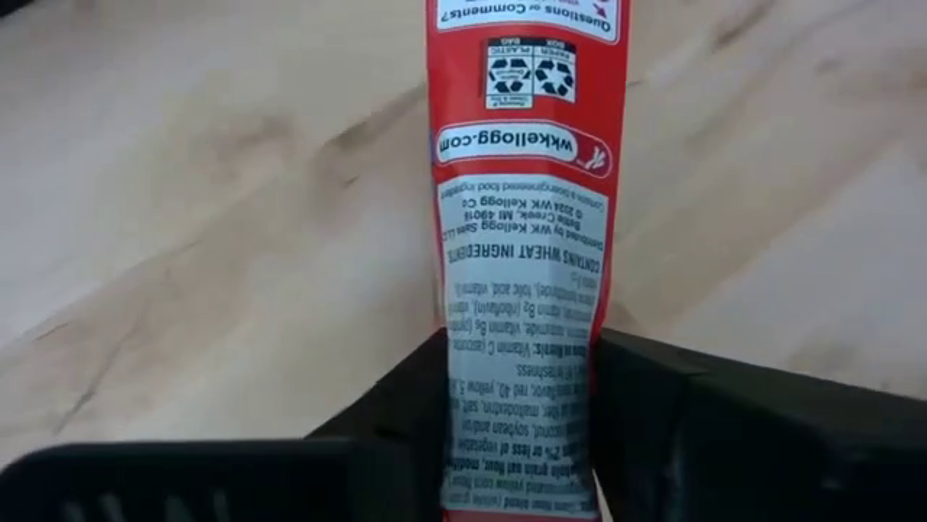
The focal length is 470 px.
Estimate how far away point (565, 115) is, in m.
0.089
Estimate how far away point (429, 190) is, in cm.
18.4
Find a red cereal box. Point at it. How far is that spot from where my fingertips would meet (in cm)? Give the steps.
Where the fingertips would meet: at (510, 348), depth ≈ 11.0 cm
Red cereal box: at (522, 218), depth ≈ 8.4 cm
Ahead = object depth − fingertip depth = 8.4 − 11.0 = -2.6 cm
Right of the fingertips ≈ 0.0 cm
Down from the fingertips ≈ -2.8 cm
Distance = √(ahead² + right² + down²) = √((-2.6)² + 0.0² + (-2.8)²) = 3.8 cm
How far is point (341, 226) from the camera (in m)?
0.178
